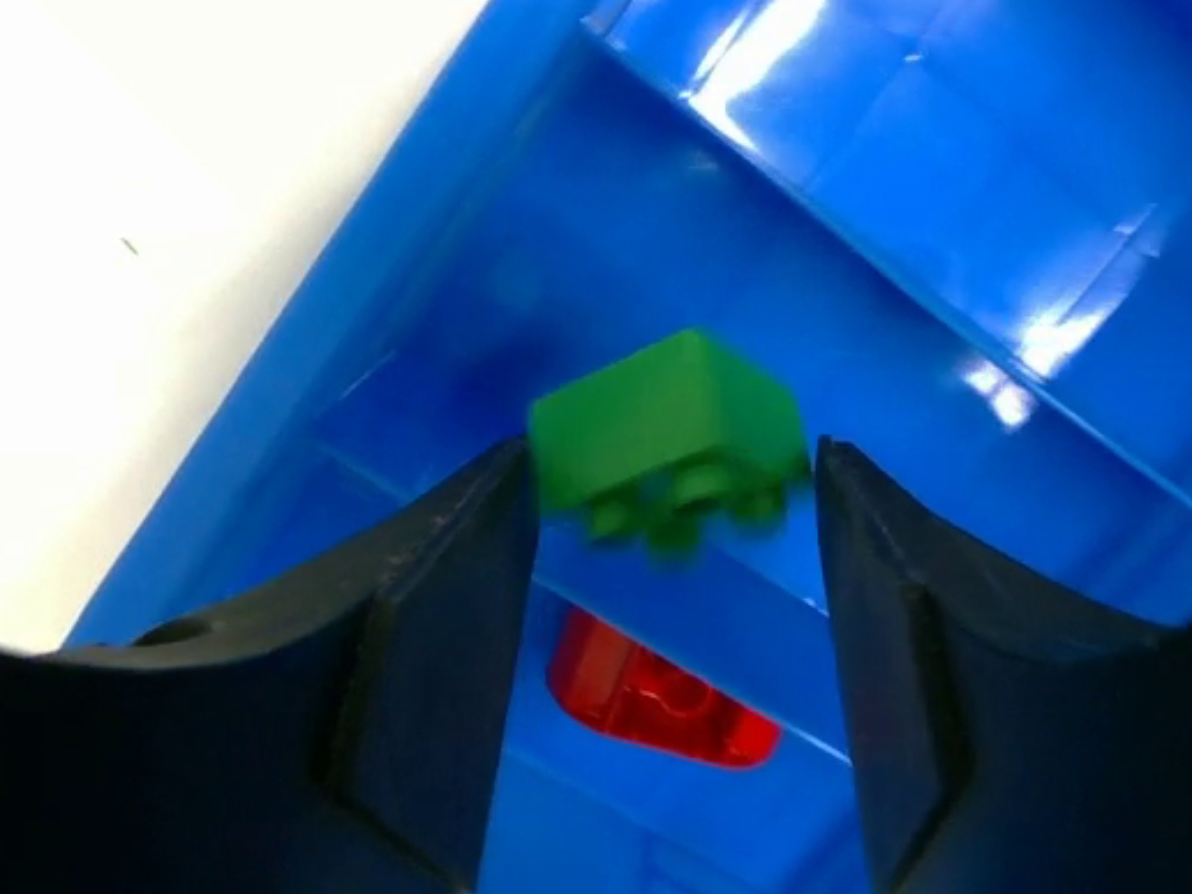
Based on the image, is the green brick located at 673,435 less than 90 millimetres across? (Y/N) Y
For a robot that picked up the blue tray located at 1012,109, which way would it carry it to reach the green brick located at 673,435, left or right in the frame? left
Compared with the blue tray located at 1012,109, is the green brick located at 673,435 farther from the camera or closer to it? closer
